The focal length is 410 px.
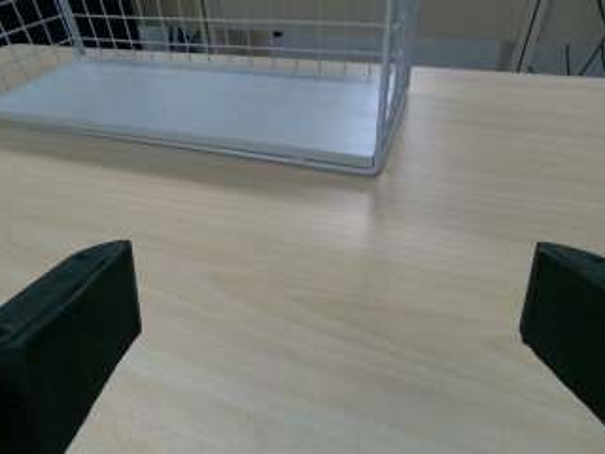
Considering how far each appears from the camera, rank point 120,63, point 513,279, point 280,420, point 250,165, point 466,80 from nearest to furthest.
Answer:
1. point 280,420
2. point 513,279
3. point 250,165
4. point 466,80
5. point 120,63

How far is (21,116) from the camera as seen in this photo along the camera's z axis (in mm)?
372

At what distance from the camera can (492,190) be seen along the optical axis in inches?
10.90

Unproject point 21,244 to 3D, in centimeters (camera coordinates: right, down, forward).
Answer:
(-18.1, 1.2, 25.7)

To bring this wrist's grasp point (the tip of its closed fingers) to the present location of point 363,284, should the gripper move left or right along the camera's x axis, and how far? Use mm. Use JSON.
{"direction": "right", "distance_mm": 27}

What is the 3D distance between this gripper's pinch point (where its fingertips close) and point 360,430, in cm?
9.4

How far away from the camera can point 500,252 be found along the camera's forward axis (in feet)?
0.772

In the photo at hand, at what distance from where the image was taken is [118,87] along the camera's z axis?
1.359 ft

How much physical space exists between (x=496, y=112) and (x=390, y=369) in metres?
0.270

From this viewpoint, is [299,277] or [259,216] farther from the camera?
[259,216]

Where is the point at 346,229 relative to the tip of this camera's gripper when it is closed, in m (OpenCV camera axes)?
(0.022, -0.005, 0.141)

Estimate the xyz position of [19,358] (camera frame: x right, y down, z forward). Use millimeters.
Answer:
(-40, 19, 56)

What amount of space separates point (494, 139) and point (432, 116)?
2.22 inches

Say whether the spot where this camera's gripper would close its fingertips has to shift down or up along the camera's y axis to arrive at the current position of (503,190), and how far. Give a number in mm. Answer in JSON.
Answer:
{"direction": "up", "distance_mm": 31}

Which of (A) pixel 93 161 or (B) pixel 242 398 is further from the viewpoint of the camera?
(A) pixel 93 161

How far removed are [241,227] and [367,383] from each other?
124mm

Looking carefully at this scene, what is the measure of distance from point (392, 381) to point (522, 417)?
52 mm

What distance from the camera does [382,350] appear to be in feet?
0.631

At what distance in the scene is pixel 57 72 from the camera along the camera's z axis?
455 mm

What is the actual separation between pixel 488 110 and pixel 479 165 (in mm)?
93

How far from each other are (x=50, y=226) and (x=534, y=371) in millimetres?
292

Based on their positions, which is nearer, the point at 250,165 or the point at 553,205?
the point at 553,205

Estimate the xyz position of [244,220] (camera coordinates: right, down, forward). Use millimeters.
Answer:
(-37, -4, 265)

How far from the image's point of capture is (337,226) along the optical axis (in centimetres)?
25.7

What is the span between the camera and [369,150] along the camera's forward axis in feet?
0.995

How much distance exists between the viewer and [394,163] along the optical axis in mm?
305

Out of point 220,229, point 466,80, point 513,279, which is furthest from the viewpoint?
point 466,80
